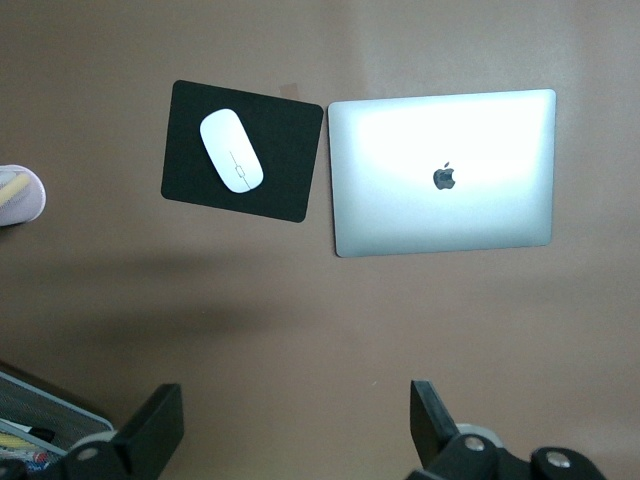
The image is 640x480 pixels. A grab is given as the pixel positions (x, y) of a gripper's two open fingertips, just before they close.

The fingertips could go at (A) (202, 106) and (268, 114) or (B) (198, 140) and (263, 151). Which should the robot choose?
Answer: B

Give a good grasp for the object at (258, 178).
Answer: [[208, 163], [258, 140]]

